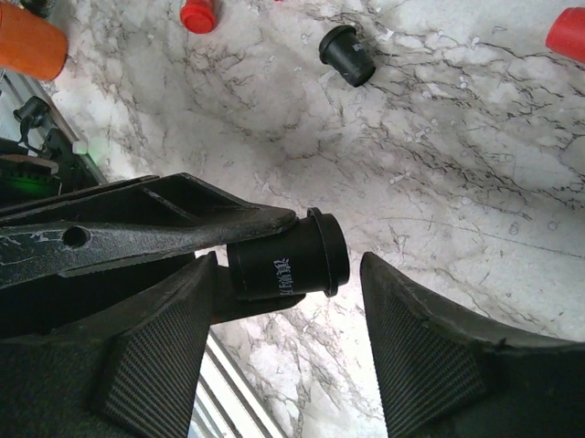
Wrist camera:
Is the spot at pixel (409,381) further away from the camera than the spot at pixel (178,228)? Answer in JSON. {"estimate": false}
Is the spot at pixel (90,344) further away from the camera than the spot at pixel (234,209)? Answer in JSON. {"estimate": false}
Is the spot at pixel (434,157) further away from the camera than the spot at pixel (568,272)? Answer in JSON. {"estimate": true}
